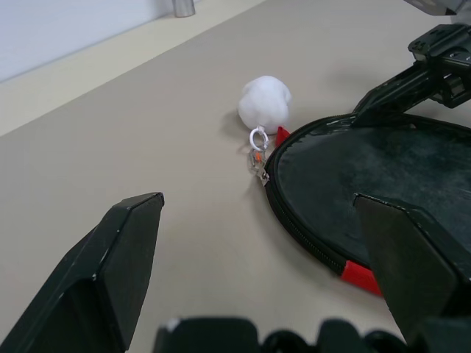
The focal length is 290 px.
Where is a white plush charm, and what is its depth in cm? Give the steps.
Location: (263, 104)
Edges: (259, 125), (272, 76)
Apparent span = sqrt((272 - 259)^2 + (125 - 76)^2) = 51 px
Actual span ≈ 5.0 cm
Distance = focal length * actual span / apparent span = 290 * 5.0 / 51 = 28.4 cm
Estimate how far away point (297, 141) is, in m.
0.249
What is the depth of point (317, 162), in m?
0.230
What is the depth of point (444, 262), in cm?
6.1
